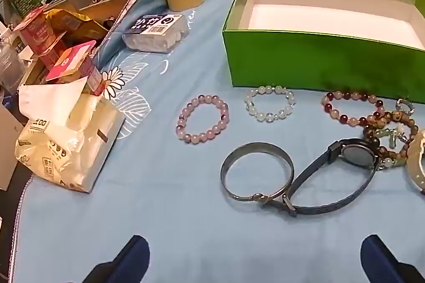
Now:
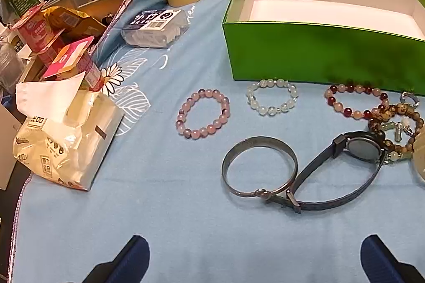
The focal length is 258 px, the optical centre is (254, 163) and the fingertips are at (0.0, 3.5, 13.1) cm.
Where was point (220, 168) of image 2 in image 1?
[219, 172]
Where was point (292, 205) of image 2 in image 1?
[288, 209]
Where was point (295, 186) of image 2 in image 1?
[291, 191]
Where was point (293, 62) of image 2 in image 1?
[290, 69]
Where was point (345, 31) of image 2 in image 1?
[341, 39]
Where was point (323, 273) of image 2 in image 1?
[317, 276]
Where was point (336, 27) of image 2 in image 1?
[332, 36]
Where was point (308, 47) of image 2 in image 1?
[305, 55]
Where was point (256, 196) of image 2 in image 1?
[253, 200]
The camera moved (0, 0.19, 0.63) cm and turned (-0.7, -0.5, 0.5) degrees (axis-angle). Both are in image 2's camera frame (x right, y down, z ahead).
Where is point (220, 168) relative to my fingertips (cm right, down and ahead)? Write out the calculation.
Match in image 1: (219, 172)
Lens distortion: small
Corrected for the turn = (219, 172) rotated by (0.7, 0.5, -0.5) degrees = (221, 169)
Shift in x = 221 - 220 = 1 px, too small to triangulate
Depth ~ 21.5 cm
Right of the camera = (x - centre x) * depth / focal length = (220 - 254) * 21.5 / 258 = -2.8 cm
Down from the camera = (y - centre y) * depth / focal length = (168 - 163) * 21.5 / 258 = 0.4 cm
From the fingertips = (right, down, depth) - fingertips = (-2.8, 0.4, 21.5) - (0.0, 3.5, 13.1) = (-2.8, -3.1, 8.4) cm
Is that point where the fingertips would close? no
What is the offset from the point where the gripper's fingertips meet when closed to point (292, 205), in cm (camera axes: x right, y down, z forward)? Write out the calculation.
Match in image 1: (288, 209)
Lens distortion: small
Corrected for the turn = (288, 209) rotated by (0.7, 0.5, -0.5) degrees = (291, 205)
Shift in x = 291 - 292 = -1 px, too small to triangulate
Depth ~ 18.6 cm
Right of the camera = (x - centre x) * depth / focal length = (292 - 254) * 18.6 / 258 = 2.7 cm
Down from the camera = (y - centre y) * depth / focal length = (205 - 163) * 18.6 / 258 = 3.0 cm
From the fingertips = (right, down, depth) - fingertips = (2.7, 3.0, 18.6) - (0.0, 3.5, 13.1) = (2.7, -0.5, 5.5) cm
Is that point where the fingertips would close? no
